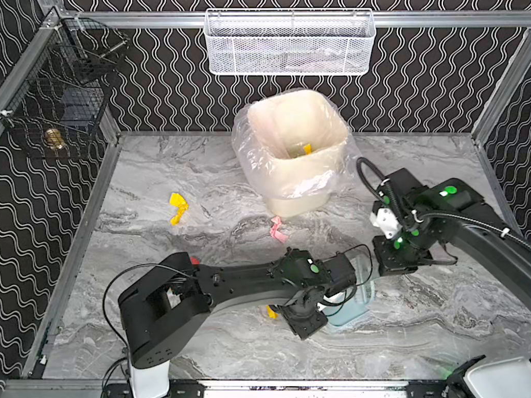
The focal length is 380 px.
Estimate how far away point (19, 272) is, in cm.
81.9
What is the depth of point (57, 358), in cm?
82.0
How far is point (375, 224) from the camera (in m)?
0.756
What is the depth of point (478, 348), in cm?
83.5
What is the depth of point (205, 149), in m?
1.199
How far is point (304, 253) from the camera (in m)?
0.640
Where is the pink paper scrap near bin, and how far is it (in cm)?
(277, 222), 100.0 cm
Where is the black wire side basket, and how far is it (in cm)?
(56, 109), 94.7 cm
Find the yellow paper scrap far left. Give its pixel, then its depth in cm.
(175, 199), 105.9 cm
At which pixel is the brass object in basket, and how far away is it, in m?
(53, 138), 0.834 m
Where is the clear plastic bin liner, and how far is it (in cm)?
(289, 145), 105.9 cm
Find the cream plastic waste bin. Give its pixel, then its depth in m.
(300, 136), 1.040 m
